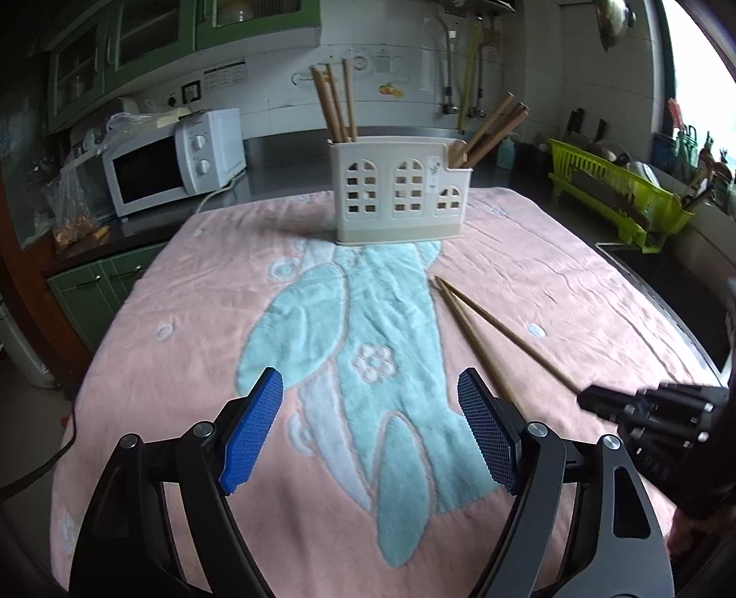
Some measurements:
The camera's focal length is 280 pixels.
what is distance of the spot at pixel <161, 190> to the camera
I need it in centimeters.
About 64.8cm.
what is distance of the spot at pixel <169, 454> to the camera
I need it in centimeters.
About 6.1cm.
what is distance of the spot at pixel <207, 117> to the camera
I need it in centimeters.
About 55.6cm.
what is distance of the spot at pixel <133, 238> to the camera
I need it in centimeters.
About 55.8cm.
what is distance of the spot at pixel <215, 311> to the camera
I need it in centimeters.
About 28.5cm.
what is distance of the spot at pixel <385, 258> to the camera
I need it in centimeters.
About 36.5cm.
